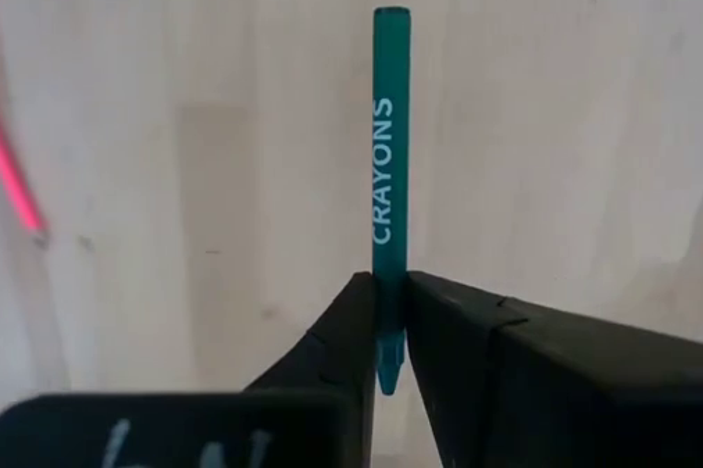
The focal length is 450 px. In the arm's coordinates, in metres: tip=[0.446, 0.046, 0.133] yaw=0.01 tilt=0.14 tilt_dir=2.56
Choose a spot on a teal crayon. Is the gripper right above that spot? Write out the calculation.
Teal crayon: pixel (388, 149)
Spot straight below the gripper: (400, 177)
Gap right in the image ≈ -0.003 m
Gap up in the image ≈ 0.035 m
Image right, in the arm's axes = (cos(yaw), sin(yaw)) = (cos(0.01), sin(0.01)) = (1.000, 0.010)
Image up, in the arm's axes = (-sin(yaw), cos(yaw)) = (-0.010, 1.000)
Move = gap right × image right + gap up × image up = -0.003 × (1.000, 0.010) + 0.035 × (-0.010, 1.000) = (-0.003, 0.035) m
Goal = tip + move = (0.446, 0.046) + (-0.003, 0.035) = (0.443, 0.081) m
Length of the move = √((-0.003)² + 0.035²) = 0.035 m
Lined up (within 0.02 m)? 0.035 ≥ 0.02, so no
